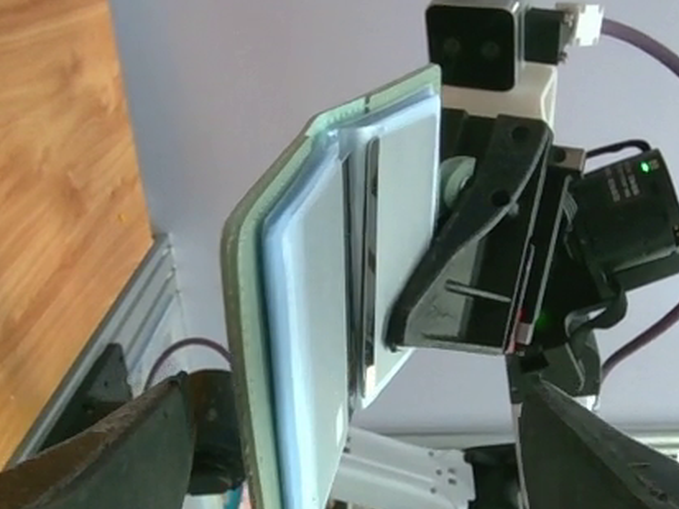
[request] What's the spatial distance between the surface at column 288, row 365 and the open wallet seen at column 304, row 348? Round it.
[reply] 0.01 metres
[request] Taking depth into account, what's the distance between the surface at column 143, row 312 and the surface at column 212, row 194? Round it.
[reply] 0.16 metres
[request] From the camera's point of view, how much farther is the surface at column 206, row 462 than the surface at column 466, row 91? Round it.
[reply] 0.19 metres
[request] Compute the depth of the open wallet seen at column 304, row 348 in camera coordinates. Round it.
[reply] 0.17 metres
